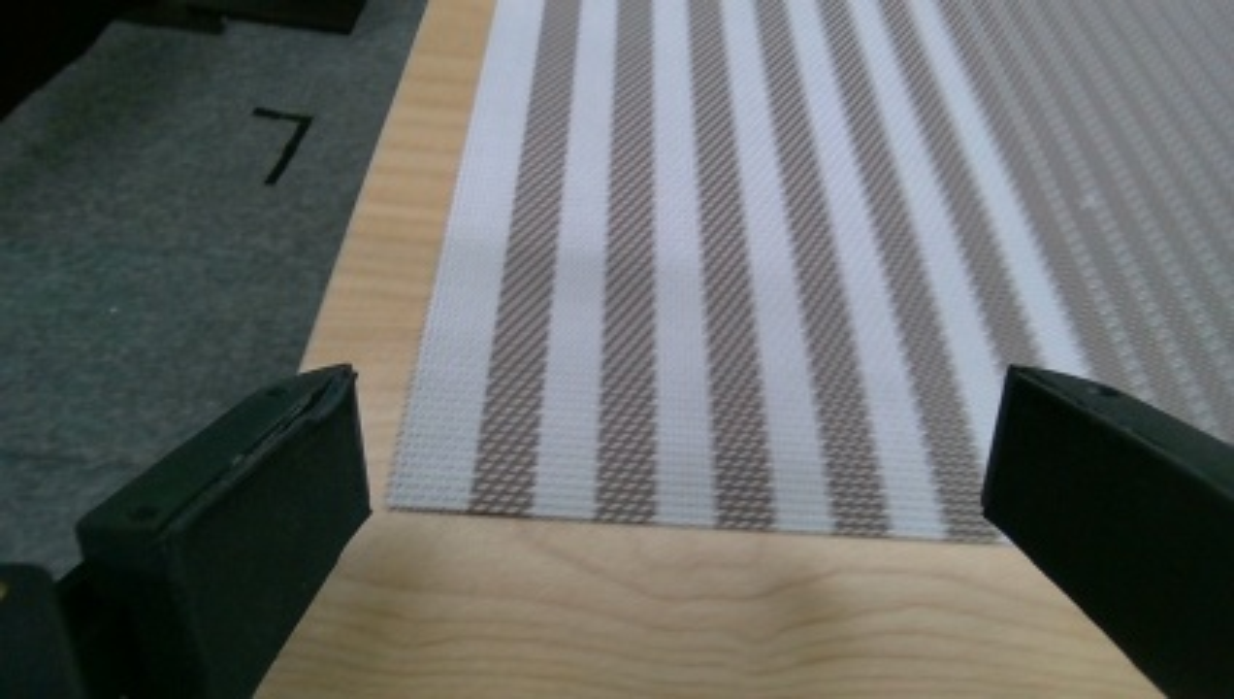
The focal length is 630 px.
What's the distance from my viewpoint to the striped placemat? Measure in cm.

14.6cm.

